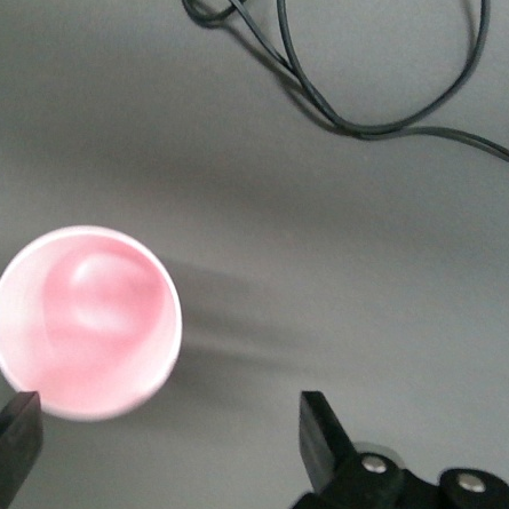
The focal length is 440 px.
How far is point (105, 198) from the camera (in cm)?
26.0
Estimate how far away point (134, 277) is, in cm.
24.9
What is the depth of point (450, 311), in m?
0.270
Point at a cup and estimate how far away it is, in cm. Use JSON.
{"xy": [87, 318], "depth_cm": 24.4}
